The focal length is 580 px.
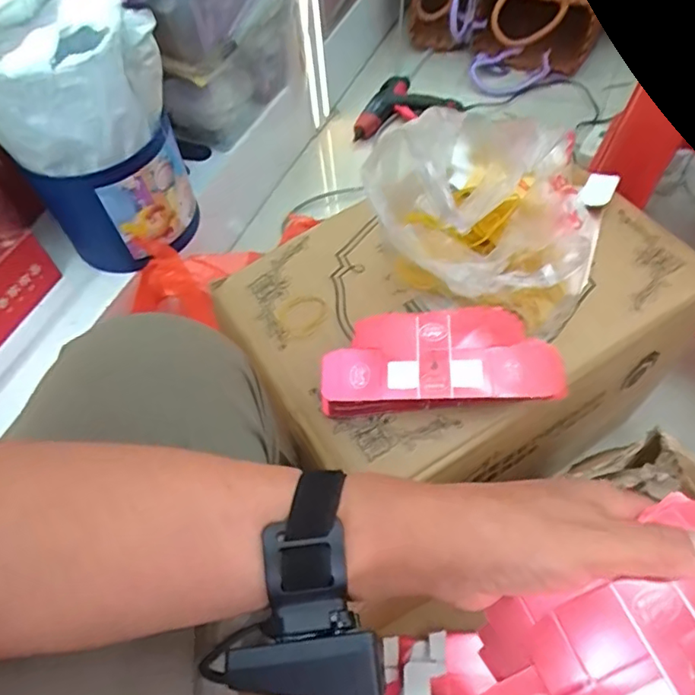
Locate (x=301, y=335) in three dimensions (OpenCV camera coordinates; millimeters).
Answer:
(-43, -11, 538)

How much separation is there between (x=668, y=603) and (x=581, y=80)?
1.247 m

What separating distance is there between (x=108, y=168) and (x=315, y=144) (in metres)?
0.587

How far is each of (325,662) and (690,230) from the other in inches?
41.09

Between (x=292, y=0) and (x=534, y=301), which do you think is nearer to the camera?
(x=534, y=301)

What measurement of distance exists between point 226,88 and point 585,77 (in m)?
0.791

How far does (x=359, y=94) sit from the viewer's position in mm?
1329

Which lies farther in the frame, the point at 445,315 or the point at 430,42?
the point at 430,42

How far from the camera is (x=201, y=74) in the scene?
0.860m

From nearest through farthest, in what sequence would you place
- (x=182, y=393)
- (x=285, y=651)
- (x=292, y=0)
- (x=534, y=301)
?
1. (x=285, y=651)
2. (x=182, y=393)
3. (x=534, y=301)
4. (x=292, y=0)

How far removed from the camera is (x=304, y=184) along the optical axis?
117.8 cm

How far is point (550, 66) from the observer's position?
48.47 inches

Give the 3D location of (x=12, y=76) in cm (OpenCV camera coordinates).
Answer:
(-34.1, -27.6, 58.7)

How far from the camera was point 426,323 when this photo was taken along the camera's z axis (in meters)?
0.491

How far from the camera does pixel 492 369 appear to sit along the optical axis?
0.469 m

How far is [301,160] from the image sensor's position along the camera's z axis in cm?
115.4

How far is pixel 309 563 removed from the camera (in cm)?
25.1

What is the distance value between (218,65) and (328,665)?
842mm

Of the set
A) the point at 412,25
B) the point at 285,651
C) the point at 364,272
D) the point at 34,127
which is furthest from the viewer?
the point at 412,25

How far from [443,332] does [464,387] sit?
5.3 centimetres

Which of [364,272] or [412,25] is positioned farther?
[412,25]

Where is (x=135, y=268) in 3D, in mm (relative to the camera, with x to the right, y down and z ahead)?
(-308, -114, 837)

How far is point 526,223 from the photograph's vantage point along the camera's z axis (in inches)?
19.93
